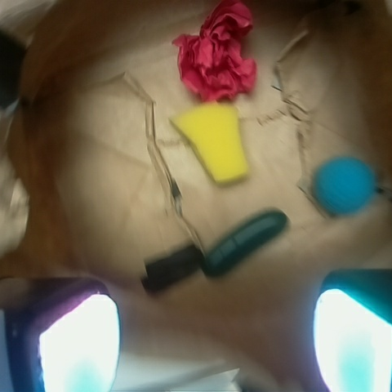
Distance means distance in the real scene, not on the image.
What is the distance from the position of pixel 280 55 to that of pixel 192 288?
196 millimetres

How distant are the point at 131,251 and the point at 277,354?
15.0 centimetres

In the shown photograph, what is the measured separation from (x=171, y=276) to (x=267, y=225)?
0.288ft

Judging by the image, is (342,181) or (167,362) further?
(167,362)

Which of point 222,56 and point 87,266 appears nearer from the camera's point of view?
point 222,56

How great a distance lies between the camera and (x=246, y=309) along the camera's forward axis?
21.8 centimetres

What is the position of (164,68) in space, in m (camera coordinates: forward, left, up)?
(0.208, 0.025, 0.098)

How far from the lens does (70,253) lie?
216 millimetres

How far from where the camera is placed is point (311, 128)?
0.20 meters

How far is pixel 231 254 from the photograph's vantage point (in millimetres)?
207

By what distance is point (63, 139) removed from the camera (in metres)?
0.21

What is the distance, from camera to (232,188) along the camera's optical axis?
0.706ft

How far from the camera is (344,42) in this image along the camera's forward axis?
7.48 inches

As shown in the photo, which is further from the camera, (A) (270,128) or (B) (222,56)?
(A) (270,128)

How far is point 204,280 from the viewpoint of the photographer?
0.717 ft

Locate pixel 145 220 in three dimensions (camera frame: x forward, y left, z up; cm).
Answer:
(21.7, 4.1, -2.0)

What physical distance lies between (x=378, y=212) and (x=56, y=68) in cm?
27.2
